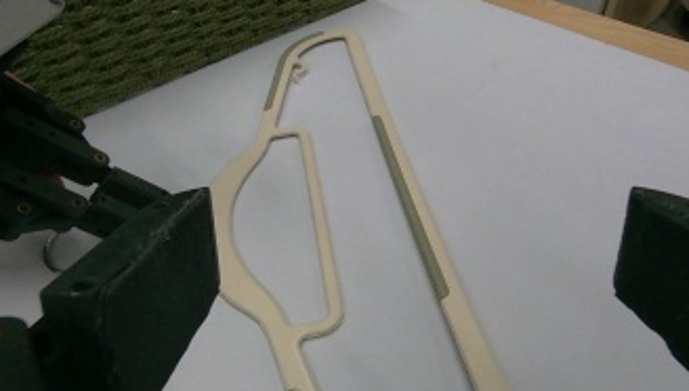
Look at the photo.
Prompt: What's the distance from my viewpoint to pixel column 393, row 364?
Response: Close to 7.8 inches.

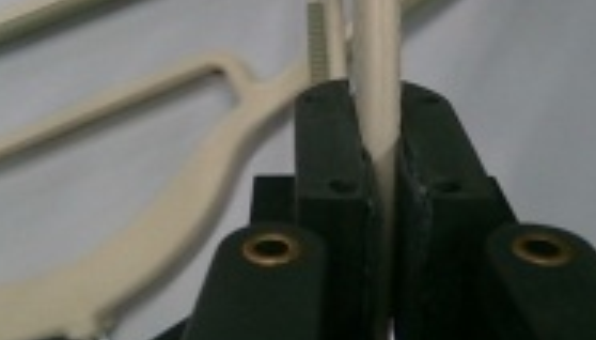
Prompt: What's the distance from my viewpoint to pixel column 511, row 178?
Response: Close to 9.0 inches.

